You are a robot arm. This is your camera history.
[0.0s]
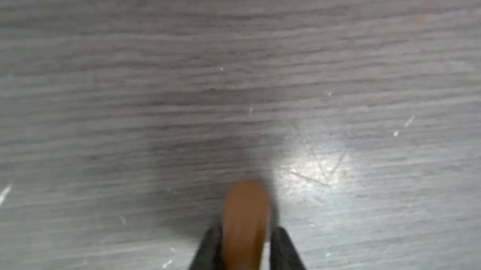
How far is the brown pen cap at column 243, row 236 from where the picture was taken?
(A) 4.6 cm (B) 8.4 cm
(B) 8.4 cm
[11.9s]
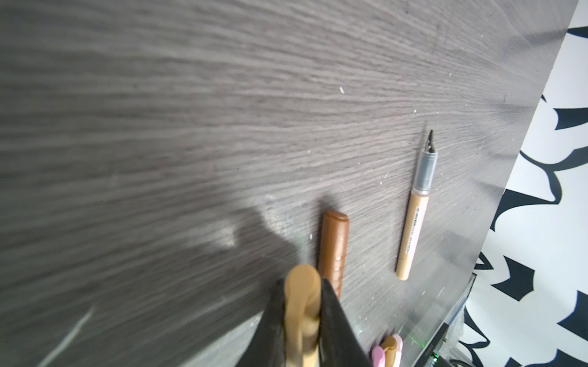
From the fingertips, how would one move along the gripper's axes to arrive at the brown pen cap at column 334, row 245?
right: 1.6 cm; up: 1.9 cm; forward: 0.9 cm
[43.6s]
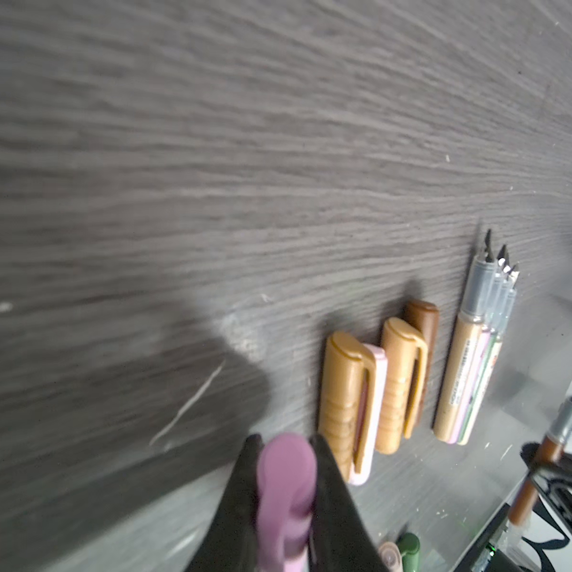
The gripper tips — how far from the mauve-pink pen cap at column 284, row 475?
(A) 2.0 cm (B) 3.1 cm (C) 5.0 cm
(B) 3.1 cm
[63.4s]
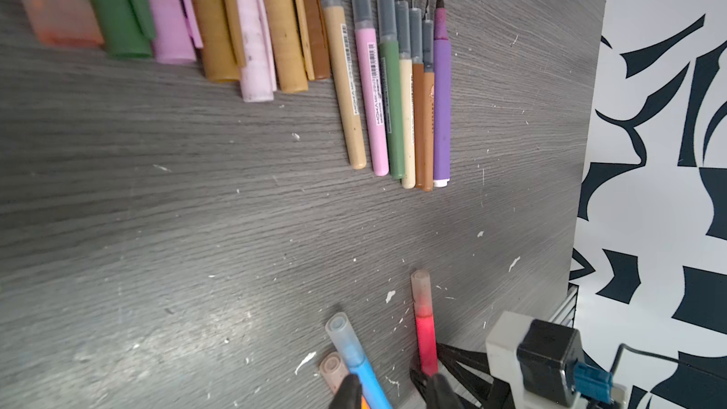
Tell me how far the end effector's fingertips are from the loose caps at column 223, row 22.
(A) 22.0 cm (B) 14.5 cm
(B) 14.5 cm
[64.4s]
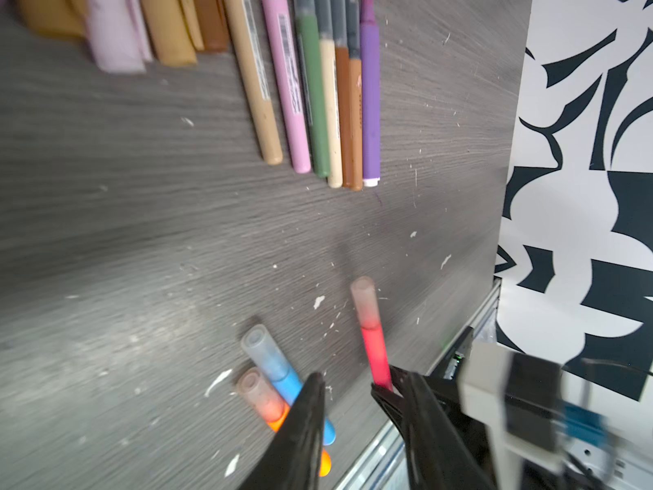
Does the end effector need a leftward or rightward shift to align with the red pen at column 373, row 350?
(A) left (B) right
(B) right
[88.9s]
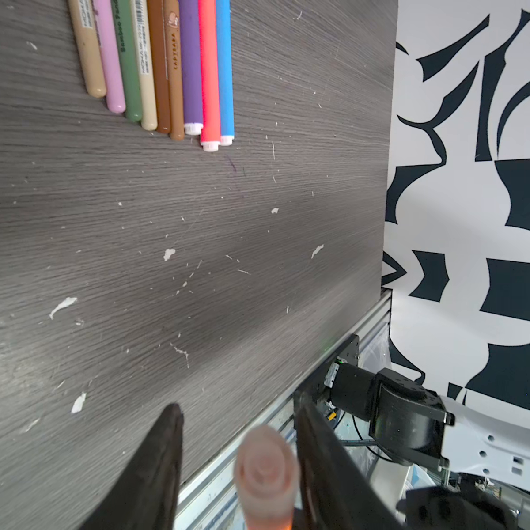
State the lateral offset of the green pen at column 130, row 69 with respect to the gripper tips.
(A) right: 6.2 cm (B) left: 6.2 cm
(B) left: 6.2 cm
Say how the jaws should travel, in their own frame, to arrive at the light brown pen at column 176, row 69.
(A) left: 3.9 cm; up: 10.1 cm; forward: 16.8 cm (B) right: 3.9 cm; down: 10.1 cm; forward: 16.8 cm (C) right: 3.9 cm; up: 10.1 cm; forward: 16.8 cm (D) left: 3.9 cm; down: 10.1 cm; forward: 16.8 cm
(A) left: 3.9 cm; up: 10.1 cm; forward: 16.8 cm
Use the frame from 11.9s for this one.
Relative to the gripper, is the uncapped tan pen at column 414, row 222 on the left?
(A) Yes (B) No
(B) No
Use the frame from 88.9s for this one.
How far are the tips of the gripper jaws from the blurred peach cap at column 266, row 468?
1.8 cm
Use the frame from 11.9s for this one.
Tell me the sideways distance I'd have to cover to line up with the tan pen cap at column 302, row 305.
right: 0.1 cm
